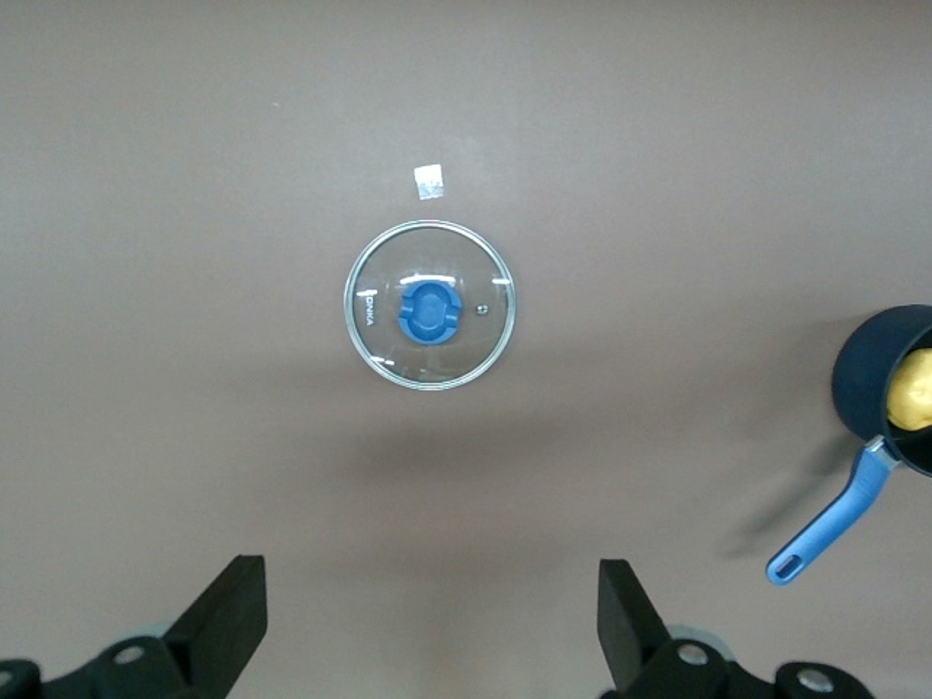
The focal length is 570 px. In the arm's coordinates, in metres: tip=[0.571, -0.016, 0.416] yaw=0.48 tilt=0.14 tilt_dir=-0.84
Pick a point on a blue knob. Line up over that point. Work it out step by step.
Blue knob: at (428, 319)
Spot straight below the gripper: (445, 334)
Error right in the picture ≈ -0.015 m
Error up in the picture ≈ 0.015 m
Picture right, in the arm's axes = (cos(yaw), sin(yaw)) = (cos(0.48), sin(0.48)) = (0.887, 0.462)
Picture up, in the arm's axes = (-sin(yaw), cos(yaw)) = (-0.462, 0.887)
Move = error right × picture right + error up × picture up = -0.015 × (0.887, 0.462) + 0.015 × (-0.462, 0.887) = (-0.020, 0.006) m
Target = tip + move = (0.571, -0.016) + (-0.020, 0.006) = (0.551, -0.010) m
Length of the move = √((-0.020)² + 0.006²) = 0.021 m
Lined up to begin with (within 0.02 m)? 0.021 ≥ 0.02, so no
